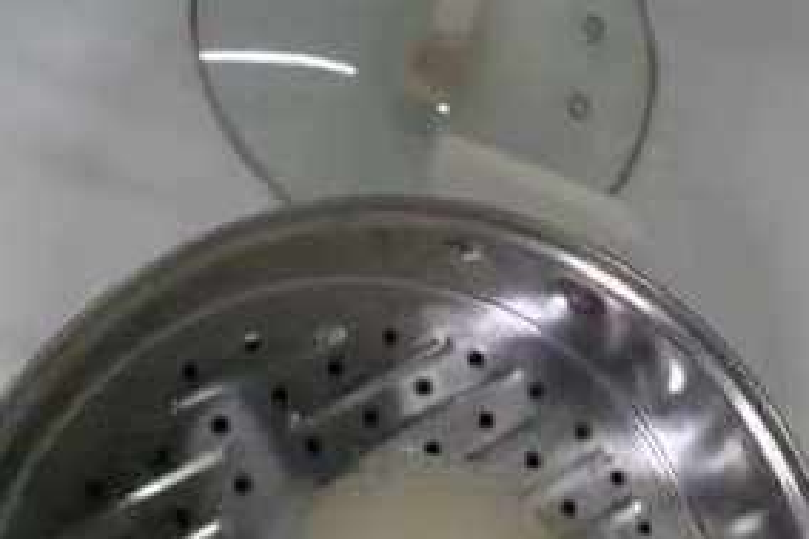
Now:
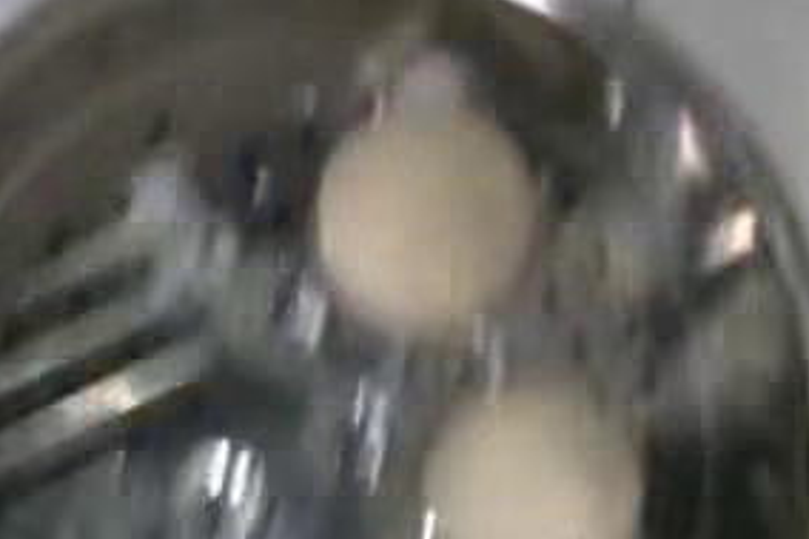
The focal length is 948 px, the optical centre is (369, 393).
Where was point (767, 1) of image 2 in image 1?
[750, 163]
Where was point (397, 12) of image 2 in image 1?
[419, 251]
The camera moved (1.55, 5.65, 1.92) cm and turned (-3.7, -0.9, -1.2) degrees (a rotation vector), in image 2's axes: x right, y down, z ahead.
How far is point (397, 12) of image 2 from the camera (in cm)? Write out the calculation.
Match in image 1: (419, 251)
Lens distortion: small
With the camera's turn undone = (419, 251) rotated by (3.7, 0.9, 1.2) degrees = (438, 189)
Shift in y = 189 - 12 = 177 px
Pixels from centre = 189 - 393 = -204 px
Depth = (focal length · move down - pixels from centre · move ahead) / shift = (948 · 5.65 - (-204) · 1.92) / 177 = (5356.2 - (-391.68)) / 177 = 5747.88 / 177 = 32.5 cm
